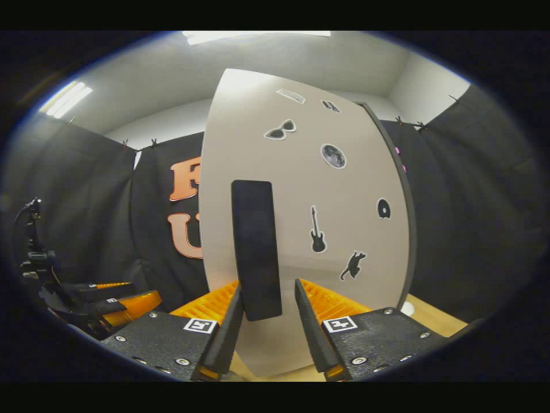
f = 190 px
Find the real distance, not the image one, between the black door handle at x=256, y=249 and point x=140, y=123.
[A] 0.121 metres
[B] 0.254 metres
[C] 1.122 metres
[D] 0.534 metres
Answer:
[C] 1.122 metres
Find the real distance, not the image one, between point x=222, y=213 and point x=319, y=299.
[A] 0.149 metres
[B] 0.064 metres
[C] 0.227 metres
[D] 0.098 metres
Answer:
[D] 0.098 metres
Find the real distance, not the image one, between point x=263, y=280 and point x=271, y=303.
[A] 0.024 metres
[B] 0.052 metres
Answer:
[A] 0.024 metres
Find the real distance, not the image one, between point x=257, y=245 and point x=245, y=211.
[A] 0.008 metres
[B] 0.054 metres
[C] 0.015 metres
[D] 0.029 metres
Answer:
[D] 0.029 metres
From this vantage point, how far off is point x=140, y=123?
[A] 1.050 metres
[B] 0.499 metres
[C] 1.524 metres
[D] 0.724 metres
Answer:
[D] 0.724 metres
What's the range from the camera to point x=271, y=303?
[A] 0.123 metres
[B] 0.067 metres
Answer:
[A] 0.123 metres
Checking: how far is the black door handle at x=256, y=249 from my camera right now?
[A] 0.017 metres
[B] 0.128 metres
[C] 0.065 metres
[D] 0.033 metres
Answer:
[B] 0.128 metres
